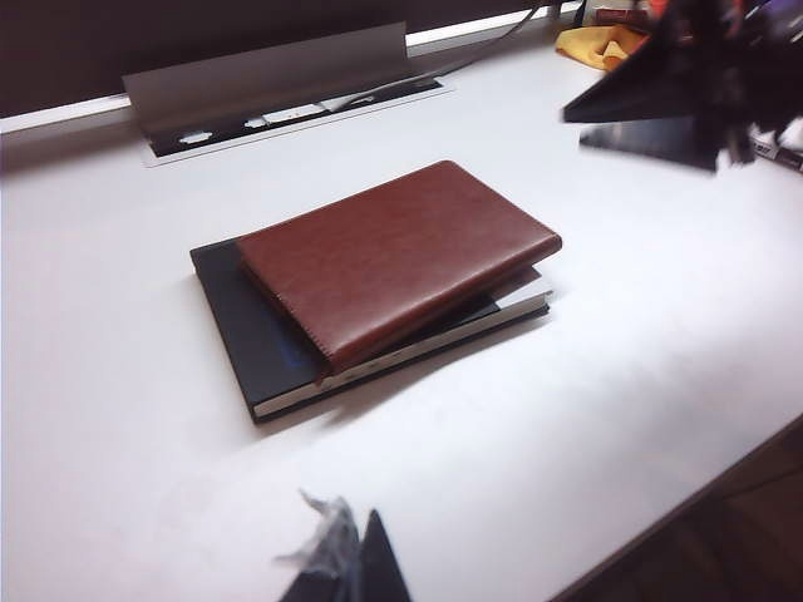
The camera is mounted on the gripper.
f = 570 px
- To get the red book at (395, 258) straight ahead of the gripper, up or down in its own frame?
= down
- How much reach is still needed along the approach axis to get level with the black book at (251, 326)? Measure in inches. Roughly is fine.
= 11
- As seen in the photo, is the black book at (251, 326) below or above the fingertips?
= above
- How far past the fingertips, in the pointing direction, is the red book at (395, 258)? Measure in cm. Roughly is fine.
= 33
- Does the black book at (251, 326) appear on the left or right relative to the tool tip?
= left
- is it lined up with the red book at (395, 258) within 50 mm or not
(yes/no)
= no
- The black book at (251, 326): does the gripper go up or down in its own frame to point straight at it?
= down
